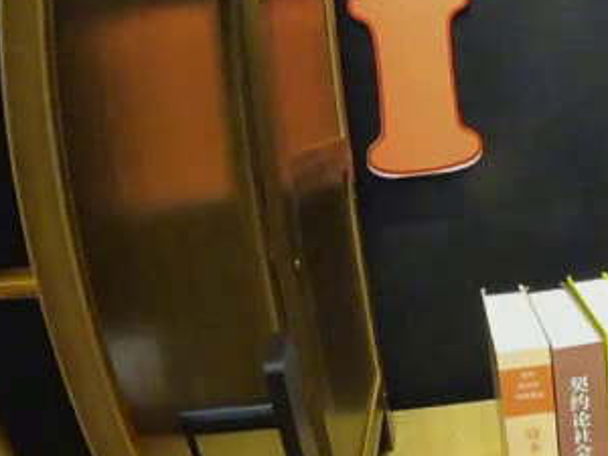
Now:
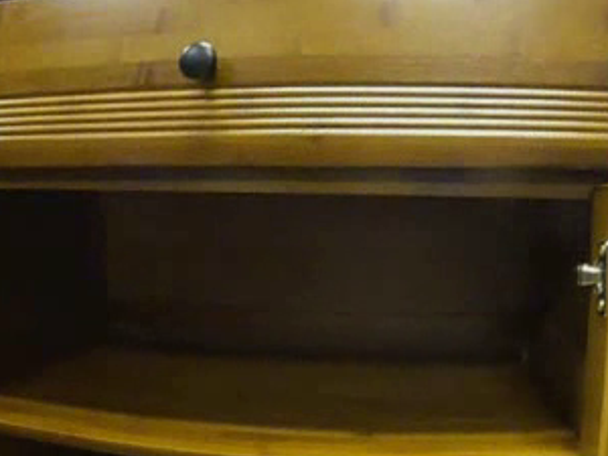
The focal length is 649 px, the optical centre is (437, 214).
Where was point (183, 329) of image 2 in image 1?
hidden
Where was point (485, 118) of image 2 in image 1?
out of view
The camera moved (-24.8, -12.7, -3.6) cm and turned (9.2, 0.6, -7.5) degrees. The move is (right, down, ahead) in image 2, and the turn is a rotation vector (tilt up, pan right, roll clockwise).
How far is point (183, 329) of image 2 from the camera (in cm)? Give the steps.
Same point in image 1: hidden, so can't triangulate
Estimated depth ≈ 82.7 cm
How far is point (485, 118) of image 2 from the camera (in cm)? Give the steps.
Same point in image 1: out of view, so can't triangulate
Estimated depth ≈ 44.4 cm
